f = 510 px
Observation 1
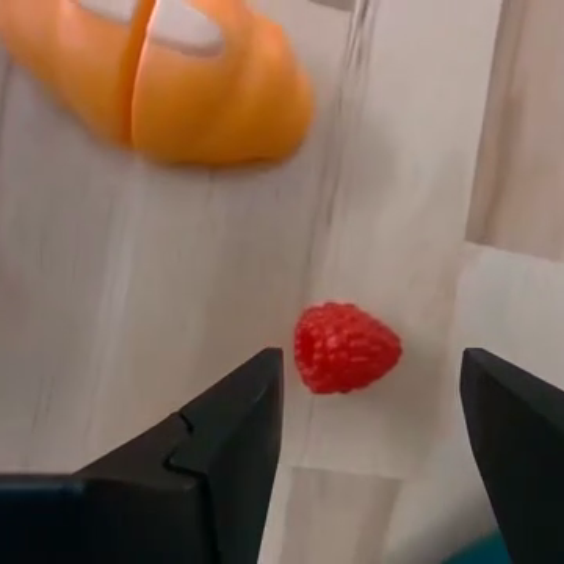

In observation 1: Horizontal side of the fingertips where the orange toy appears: left
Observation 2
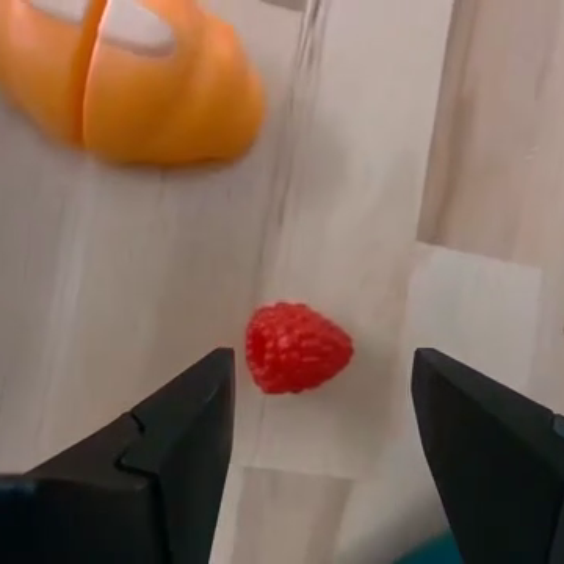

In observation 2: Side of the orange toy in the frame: left.
